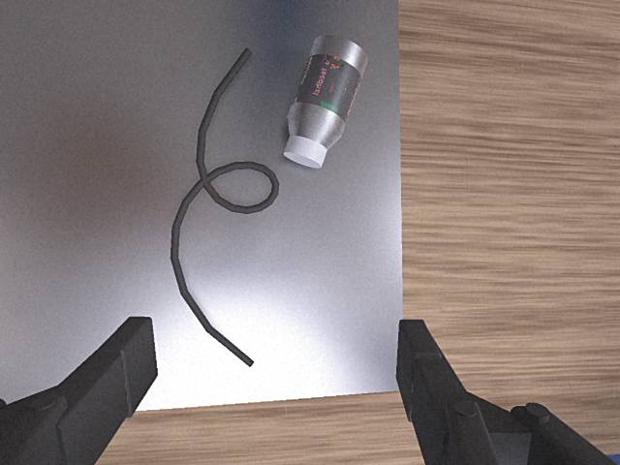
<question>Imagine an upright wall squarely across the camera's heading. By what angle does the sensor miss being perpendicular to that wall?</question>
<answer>around 9°</answer>
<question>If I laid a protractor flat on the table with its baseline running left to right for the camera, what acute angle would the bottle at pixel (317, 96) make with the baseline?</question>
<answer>around 71°</answer>
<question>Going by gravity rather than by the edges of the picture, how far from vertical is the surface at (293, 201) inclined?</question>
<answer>around 90°</answer>
